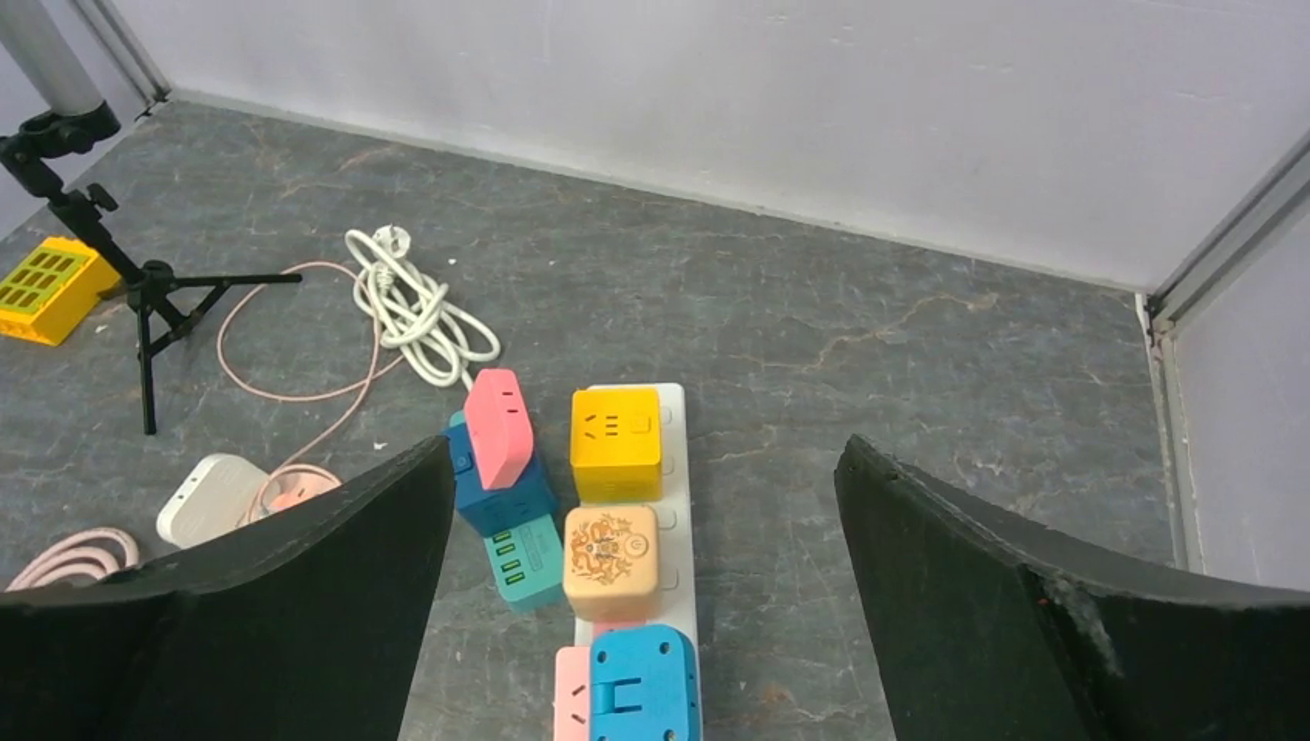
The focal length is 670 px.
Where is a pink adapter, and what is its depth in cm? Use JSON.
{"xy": [498, 428], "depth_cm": 38.7}
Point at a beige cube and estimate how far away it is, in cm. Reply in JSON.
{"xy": [610, 561], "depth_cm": 39.1}
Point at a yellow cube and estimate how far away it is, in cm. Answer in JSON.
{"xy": [617, 443], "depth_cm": 43.4}
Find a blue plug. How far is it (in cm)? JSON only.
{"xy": [643, 687], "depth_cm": 32.9}
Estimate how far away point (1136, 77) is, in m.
0.499
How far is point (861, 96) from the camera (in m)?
0.577
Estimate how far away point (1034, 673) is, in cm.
7.3
